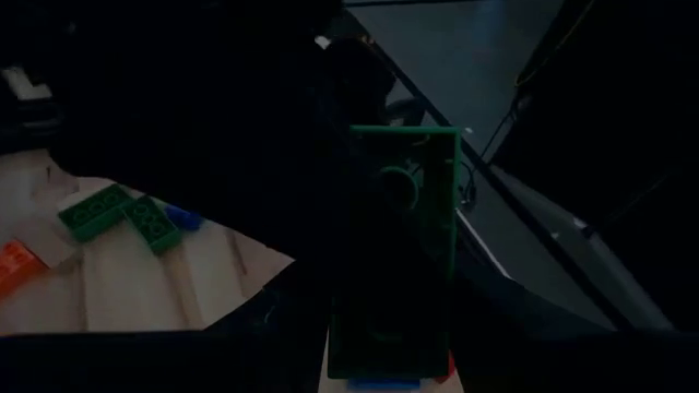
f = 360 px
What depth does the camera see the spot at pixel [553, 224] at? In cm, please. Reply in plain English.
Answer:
From the lens, the spot at pixel [553, 224] is about 165.1 cm away.
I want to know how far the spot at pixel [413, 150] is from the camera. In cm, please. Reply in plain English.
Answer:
In camera coordinates, the spot at pixel [413, 150] has a depth of 9.3 cm.
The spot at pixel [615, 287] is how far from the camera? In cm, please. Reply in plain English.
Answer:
In camera coordinates, the spot at pixel [615, 287] has a depth of 148.0 cm.
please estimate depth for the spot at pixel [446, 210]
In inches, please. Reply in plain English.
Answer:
The distance from the camera to the spot at pixel [446, 210] is 3.6 in.
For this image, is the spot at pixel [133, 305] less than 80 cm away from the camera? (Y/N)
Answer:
Y
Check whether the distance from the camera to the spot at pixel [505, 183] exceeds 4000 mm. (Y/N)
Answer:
N
